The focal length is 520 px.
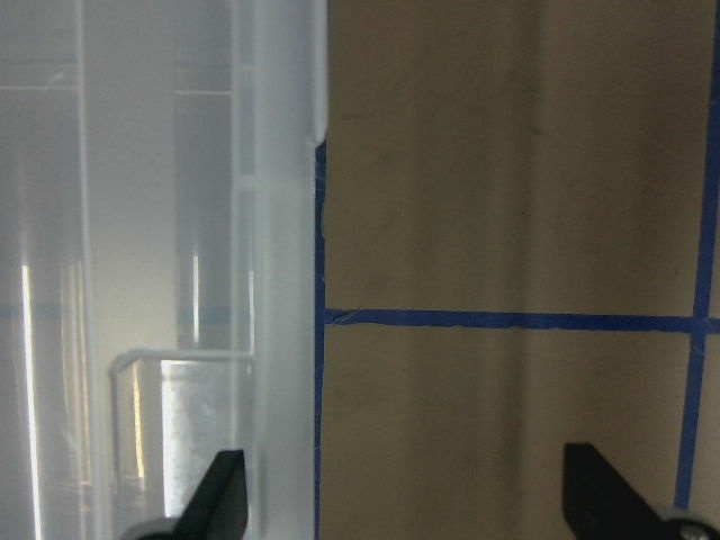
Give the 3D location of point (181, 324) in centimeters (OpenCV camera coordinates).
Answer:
(-11.0, 3.3, 32.0)

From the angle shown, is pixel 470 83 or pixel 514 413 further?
pixel 514 413

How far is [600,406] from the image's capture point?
1.077ft

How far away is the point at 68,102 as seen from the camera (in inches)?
12.08

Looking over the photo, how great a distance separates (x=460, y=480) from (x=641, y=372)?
0.132m

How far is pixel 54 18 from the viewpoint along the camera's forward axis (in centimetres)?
30.2

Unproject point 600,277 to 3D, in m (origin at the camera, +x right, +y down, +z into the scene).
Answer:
(0.145, 0.004, 0.320)

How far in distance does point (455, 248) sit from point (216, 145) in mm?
155

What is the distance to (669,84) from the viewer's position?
1.012 ft

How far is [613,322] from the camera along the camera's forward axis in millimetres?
323

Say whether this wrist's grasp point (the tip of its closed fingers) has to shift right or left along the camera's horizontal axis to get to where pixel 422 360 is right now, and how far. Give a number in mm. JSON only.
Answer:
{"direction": "right", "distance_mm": 25}

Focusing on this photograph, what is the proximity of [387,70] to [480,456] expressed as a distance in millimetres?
244

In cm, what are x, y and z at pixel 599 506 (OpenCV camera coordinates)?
(5.6, 5.6, 12.3)

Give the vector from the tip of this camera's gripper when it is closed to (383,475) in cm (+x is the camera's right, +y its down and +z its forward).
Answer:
(0.1, 7.3, 17.2)

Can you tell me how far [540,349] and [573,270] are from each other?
0.052 metres

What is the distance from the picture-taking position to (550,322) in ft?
1.059

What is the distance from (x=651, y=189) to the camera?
1.033ft

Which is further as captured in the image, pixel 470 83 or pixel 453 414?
pixel 453 414

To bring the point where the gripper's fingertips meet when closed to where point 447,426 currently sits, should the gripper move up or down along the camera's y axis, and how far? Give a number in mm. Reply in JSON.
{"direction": "down", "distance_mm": 41}

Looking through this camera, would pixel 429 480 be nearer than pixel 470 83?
No

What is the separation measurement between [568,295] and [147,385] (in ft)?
0.869

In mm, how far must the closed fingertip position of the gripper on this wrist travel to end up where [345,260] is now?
171

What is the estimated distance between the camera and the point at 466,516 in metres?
0.335

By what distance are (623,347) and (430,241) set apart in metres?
0.138

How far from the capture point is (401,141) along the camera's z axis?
1.020 feet
